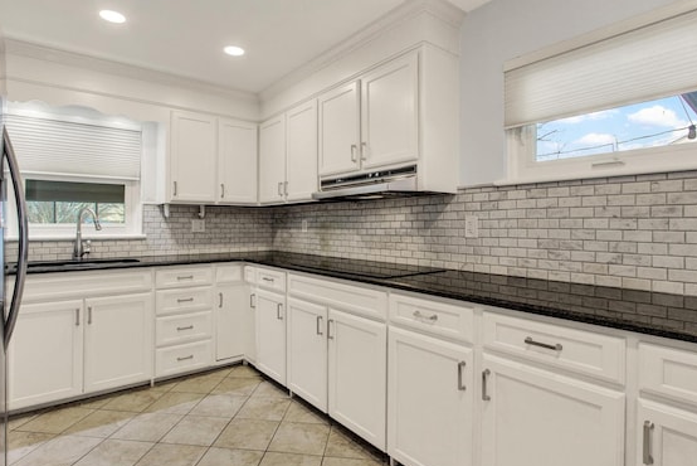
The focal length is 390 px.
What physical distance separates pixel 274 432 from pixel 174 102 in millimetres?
2612

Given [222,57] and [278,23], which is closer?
[278,23]

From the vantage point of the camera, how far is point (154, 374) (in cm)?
284

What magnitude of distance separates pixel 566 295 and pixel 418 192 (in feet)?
2.98

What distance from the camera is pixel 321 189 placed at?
286cm

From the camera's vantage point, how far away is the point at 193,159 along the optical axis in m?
3.24

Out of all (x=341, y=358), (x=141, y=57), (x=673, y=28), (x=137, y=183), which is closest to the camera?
(x=673, y=28)

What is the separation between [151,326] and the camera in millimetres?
2824

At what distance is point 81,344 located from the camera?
8.29 feet

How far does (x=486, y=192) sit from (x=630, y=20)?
945 mm

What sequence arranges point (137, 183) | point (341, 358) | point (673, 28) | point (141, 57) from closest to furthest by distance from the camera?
1. point (673, 28)
2. point (341, 358)
3. point (141, 57)
4. point (137, 183)

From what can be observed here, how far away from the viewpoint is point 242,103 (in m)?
3.51

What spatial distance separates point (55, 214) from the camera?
2933mm

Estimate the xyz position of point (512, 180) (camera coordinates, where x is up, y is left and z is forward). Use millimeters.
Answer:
(273, -850, 2061)

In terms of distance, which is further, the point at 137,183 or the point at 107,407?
the point at 137,183

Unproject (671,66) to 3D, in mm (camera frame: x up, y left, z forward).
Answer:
(666, -1283, 1603)

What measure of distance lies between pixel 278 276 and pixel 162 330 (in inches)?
39.3

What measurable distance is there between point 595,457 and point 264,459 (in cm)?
150

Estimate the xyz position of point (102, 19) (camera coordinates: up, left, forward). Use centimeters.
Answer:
(128, 147, 224)

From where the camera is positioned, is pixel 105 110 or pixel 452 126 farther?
pixel 105 110

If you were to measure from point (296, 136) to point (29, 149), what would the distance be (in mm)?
1986

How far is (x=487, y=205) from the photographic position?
220cm

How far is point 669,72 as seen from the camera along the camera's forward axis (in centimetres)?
161
